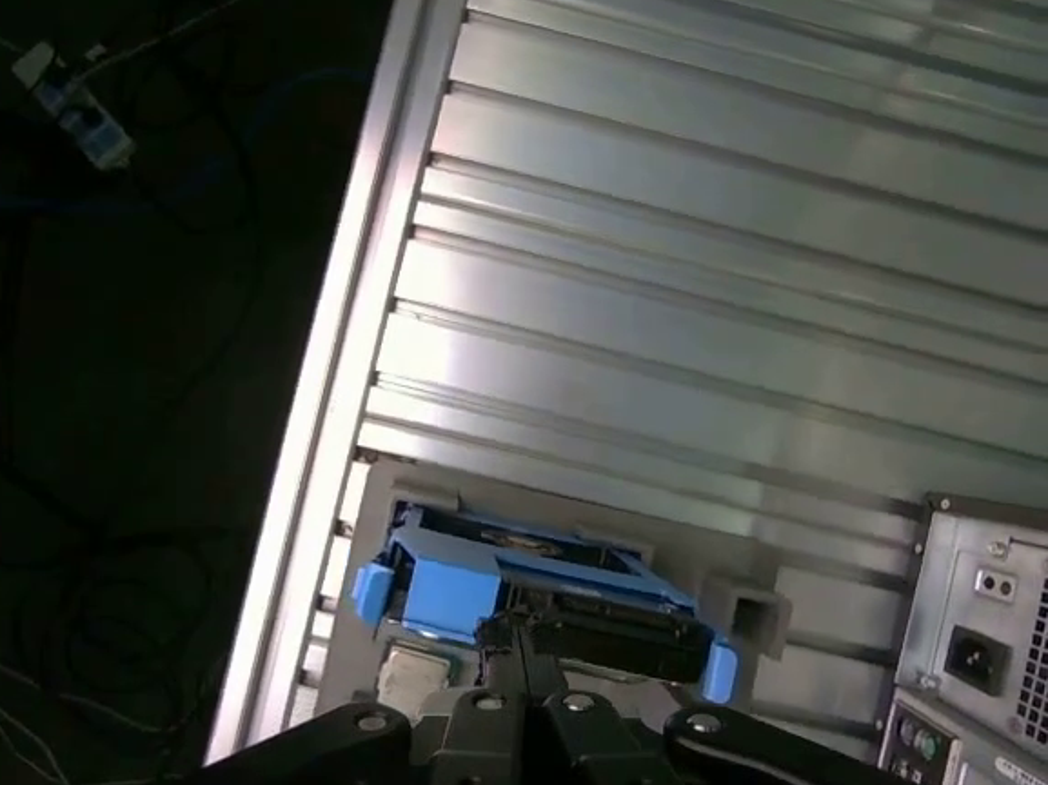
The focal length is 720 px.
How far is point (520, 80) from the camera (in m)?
0.38
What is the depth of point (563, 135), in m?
0.38
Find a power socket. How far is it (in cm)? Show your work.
Location: (976, 651)
Endpoints: (947, 651), (1005, 671)
Apparent size = √((1005 − 947)² + (671 − 651)²) = 61 px
Physical size ≈ 2.7 cm
Depth = focal length × physical size ÷ apparent size = 720 × 2.7 ÷ 61 = 31.9 cm
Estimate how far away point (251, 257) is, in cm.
119.9
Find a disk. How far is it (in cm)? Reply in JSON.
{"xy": [627, 635], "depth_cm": 21.9}
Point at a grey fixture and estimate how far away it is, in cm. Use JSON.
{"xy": [758, 613], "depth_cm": 34.4}
